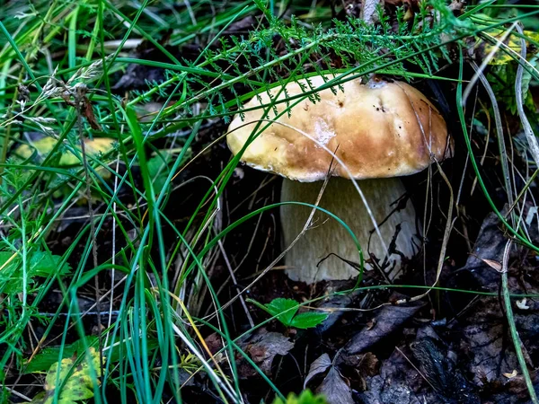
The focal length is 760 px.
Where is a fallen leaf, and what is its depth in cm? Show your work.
Position in the image: (382, 327)
Endpoints: (346, 351), (420, 303)
Apparent size = sqrt((420 - 346)**2 + (351 - 303)**2) = 88 px
Real size ~ 3.9 cm
Depth = focal length * real size / apparent size = 760 * 3.9 / 88 = 33.7 cm
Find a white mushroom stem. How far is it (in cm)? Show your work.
Position in the image: (340, 237)
Endpoints: (284, 233), (413, 223)
Apparent size = sqrt((413 - 284)**2 + (233 - 223)**2) = 129 px
Real size ~ 6.5 cm
Depth = focal length * real size / apparent size = 760 * 6.5 / 129 = 38.3 cm
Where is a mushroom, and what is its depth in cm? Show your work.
Position in the image: (355, 152)
Endpoints: (321, 76), (357, 274)
Apparent size = sqrt((357 - 321)**2 + (274 - 76)**2) = 201 px
Real size ~ 8.8 cm
Depth = focal length * real size / apparent size = 760 * 8.8 / 201 = 33.3 cm
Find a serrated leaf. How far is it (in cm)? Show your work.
Position in the image: (308, 320)
Endpoints: (291, 324), (327, 315)
Apparent size = sqrt((327 - 291)**2 + (324 - 315)**2) = 37 px
Real size ~ 1.5 cm
Depth = focal length * real size / apparent size = 760 * 1.5 / 37 = 30.8 cm
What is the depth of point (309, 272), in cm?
38.8
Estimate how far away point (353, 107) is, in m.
0.331
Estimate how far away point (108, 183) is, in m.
0.443
